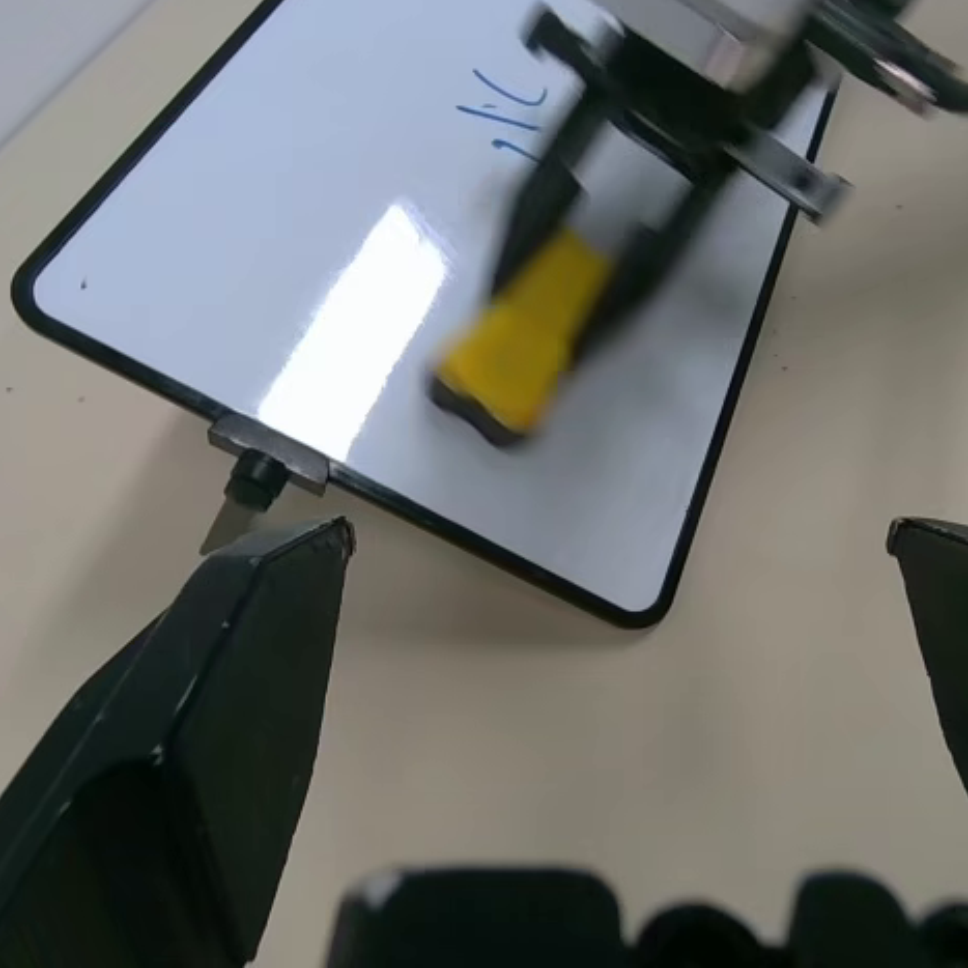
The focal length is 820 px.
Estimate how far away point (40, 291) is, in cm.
16.8
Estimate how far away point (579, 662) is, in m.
0.227
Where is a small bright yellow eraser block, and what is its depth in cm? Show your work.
Position in the image: (508, 365)
Endpoints: (494, 299), (571, 354)
Size in pixels = sqrt((571 - 494)^2 + (354 - 299)^2) = 95 px
Actual size ≈ 2.4 cm
Distance from the camera = focal length * actual size / size in pixels = 820 * 2.4 / 95 = 20.7 cm
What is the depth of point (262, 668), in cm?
7.3
